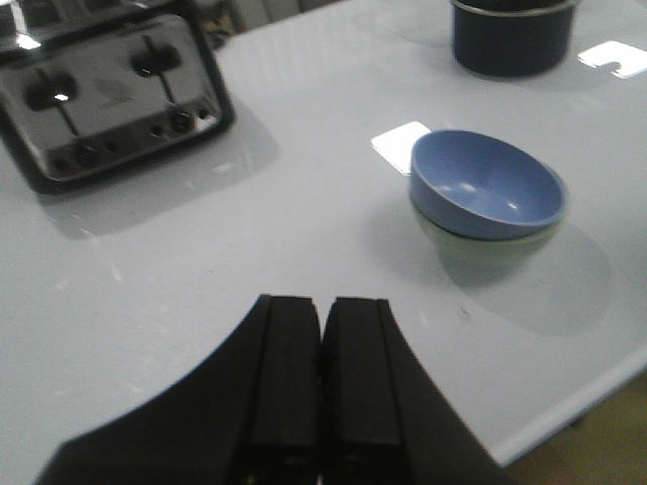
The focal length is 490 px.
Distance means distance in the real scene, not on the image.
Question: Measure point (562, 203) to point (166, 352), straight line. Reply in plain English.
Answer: Around 14.0 in.

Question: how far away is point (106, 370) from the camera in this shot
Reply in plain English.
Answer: Roughly 16.5 in from the viewpoint.

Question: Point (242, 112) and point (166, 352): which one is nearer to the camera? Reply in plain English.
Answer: It looks like point (166, 352) is nearer.

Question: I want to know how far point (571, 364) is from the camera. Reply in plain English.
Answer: 14.6 in or so.

